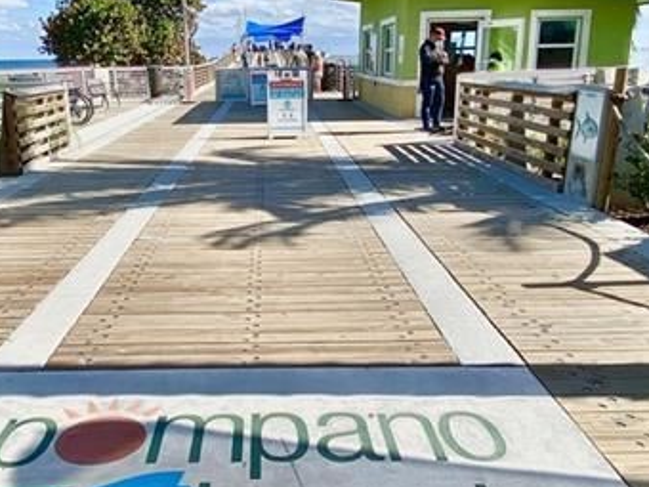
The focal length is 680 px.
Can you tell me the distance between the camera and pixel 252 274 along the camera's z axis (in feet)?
15.5

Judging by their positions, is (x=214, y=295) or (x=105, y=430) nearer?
(x=105, y=430)

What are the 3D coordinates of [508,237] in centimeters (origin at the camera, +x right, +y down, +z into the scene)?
(147, -6, 573)

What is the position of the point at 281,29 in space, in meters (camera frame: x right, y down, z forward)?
(-1.70, -8.08, 25.17)

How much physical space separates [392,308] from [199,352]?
4.14ft

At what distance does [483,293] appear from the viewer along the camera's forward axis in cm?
447

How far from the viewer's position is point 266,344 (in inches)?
141

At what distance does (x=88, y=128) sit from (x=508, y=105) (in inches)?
325

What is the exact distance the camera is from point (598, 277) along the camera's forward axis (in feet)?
15.8

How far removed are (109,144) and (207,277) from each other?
7.38 meters

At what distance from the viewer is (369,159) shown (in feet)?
31.5

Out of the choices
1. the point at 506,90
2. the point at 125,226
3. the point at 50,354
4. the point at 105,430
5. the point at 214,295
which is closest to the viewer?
the point at 105,430

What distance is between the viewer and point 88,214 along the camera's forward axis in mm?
6308

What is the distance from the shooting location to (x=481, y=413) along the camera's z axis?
2969mm

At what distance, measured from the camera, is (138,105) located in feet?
62.8

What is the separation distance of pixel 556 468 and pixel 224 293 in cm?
233

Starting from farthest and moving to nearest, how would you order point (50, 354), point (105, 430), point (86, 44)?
point (86, 44), point (50, 354), point (105, 430)

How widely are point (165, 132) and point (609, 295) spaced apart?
32.4 feet

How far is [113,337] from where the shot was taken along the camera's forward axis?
11.9 feet

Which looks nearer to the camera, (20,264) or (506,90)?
(20,264)

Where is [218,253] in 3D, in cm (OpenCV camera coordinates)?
(-83, 7, 518)

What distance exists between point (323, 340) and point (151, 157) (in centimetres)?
680

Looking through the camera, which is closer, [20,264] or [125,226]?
[20,264]
